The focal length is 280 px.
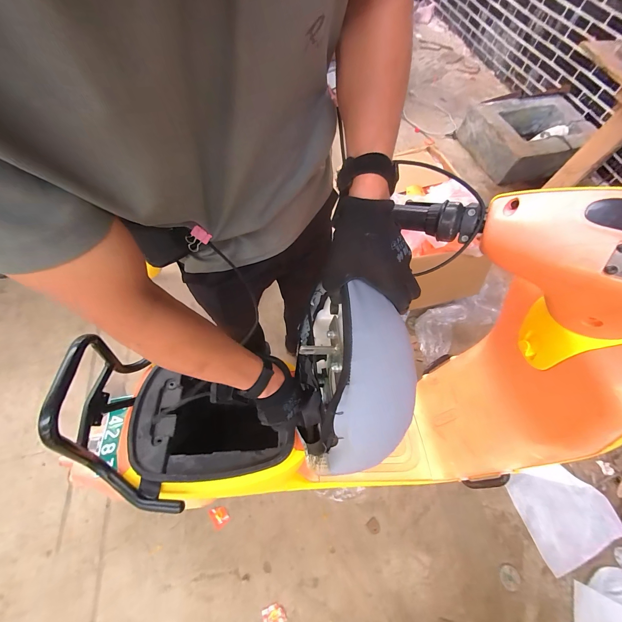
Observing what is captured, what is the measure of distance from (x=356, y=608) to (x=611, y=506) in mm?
989

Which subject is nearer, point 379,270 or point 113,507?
point 379,270

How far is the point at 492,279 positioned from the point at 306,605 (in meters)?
1.620

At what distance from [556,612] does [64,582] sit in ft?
5.216

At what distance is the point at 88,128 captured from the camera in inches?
6.66

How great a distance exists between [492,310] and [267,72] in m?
1.494

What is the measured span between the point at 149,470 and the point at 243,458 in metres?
0.159

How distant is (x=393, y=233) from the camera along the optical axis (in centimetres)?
30.0

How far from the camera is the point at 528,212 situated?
0.334 meters

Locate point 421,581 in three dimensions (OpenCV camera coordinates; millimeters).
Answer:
(367, 898, 918)

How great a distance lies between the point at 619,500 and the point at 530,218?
1.402 meters

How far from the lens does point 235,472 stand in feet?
1.615

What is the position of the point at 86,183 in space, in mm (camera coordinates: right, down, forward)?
(-158, -90, 195)

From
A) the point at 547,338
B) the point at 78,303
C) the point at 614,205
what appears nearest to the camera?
the point at 78,303

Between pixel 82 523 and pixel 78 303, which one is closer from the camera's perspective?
pixel 78 303

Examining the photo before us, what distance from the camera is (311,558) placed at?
0.946m

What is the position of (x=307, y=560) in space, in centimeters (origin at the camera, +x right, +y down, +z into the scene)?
(-1.1, 85.1, 94.4)

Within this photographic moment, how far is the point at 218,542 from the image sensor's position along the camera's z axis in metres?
0.942

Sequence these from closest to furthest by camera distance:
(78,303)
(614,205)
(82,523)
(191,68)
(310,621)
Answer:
(191,68), (78,303), (614,205), (310,621), (82,523)

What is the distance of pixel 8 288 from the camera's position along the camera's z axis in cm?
129.6

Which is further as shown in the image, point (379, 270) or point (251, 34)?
point (379, 270)

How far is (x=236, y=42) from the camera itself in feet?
0.601

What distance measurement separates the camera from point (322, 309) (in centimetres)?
47.9
